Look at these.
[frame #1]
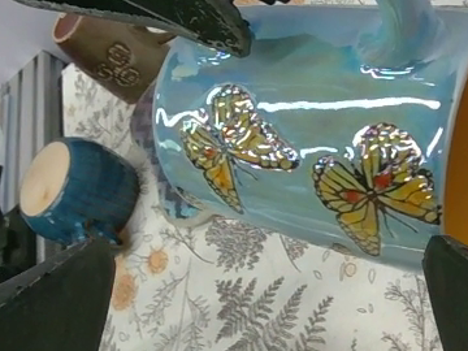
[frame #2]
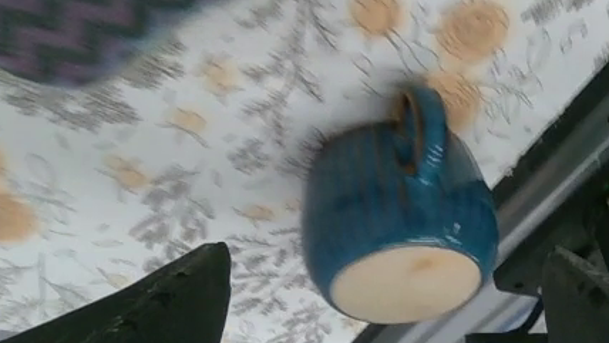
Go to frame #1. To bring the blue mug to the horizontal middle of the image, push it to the right.
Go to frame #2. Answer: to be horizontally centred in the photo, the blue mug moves left.
